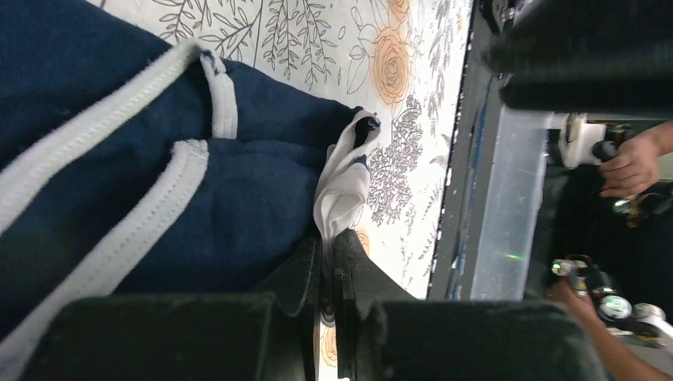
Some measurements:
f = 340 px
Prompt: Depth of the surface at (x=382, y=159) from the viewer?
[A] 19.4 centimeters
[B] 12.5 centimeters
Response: [A] 19.4 centimeters

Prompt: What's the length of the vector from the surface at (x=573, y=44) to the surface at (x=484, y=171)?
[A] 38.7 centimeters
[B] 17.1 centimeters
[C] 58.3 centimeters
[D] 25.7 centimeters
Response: [D] 25.7 centimeters

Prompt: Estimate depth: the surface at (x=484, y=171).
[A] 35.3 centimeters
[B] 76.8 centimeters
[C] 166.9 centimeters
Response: [A] 35.3 centimeters

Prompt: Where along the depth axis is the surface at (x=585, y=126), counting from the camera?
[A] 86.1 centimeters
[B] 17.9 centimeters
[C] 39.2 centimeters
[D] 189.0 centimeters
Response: [A] 86.1 centimeters

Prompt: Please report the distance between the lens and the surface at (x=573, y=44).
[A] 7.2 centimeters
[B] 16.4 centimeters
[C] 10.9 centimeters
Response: [C] 10.9 centimeters

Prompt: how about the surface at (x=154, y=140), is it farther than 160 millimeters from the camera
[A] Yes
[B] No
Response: [B] No

